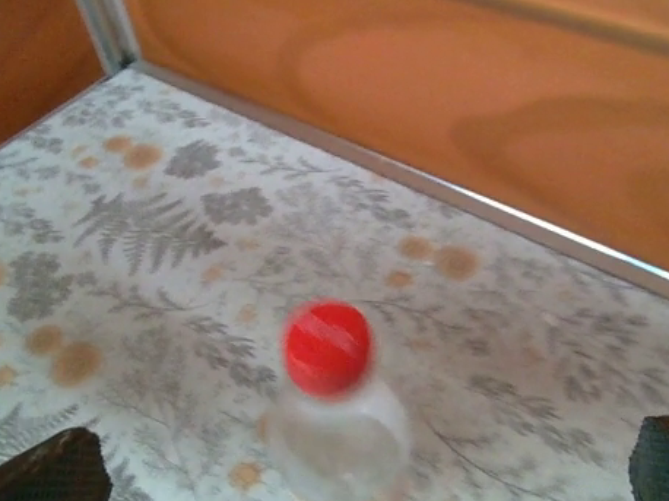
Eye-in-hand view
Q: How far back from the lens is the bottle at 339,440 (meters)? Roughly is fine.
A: Roughly 0.21m
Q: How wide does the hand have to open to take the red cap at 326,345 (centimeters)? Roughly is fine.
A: Roughly 3cm
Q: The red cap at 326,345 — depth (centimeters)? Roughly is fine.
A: Roughly 18cm
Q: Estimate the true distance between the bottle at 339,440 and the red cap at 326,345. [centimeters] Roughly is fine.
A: Roughly 5cm
